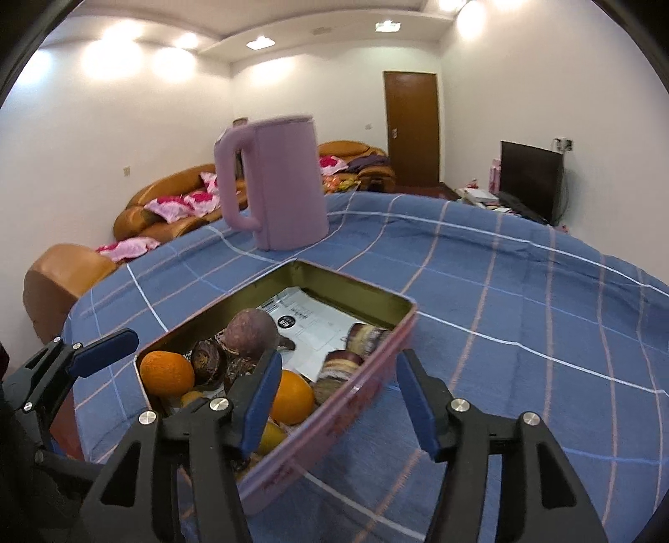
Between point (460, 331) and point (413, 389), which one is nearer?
point (413, 389)

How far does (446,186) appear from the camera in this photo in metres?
3.81

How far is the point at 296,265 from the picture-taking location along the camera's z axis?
276mm

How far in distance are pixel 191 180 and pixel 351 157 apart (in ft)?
7.54

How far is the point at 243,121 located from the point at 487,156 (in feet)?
12.85

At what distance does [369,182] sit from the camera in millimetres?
3036

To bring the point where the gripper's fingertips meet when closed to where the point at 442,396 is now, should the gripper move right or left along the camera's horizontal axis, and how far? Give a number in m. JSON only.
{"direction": "right", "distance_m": 0.035}

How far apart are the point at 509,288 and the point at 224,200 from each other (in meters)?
0.40

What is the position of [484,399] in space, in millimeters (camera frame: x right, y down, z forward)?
(113, 86, 160)

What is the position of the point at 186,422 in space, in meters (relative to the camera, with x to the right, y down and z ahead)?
(-0.050, 0.045, 0.066)

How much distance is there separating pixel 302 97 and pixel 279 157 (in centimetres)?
425.6

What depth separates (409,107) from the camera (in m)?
3.31

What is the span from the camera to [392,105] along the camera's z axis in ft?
10.93

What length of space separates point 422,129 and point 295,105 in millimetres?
2153

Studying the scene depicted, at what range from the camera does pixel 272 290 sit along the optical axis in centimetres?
27.1

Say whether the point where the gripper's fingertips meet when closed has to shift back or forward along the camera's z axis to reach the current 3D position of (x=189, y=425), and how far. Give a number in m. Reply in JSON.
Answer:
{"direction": "back", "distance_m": 0.064}

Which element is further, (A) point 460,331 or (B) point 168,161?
(B) point 168,161

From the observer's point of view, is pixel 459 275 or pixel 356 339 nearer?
pixel 356 339

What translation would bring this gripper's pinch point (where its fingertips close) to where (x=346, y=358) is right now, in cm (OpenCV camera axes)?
(0.5, 1.2, 4.2)

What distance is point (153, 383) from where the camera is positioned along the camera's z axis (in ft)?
0.47

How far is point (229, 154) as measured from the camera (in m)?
0.30

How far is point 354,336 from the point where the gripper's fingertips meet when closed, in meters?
0.06

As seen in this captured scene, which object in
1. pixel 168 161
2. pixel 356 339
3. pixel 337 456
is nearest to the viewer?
pixel 337 456

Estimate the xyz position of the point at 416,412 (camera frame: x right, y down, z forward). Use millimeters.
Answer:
(28, 44, 81)

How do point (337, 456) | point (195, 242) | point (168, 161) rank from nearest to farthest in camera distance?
point (337, 456) < point (195, 242) < point (168, 161)

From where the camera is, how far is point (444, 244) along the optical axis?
0.34 metres

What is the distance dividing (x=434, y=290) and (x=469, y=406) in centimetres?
22.9
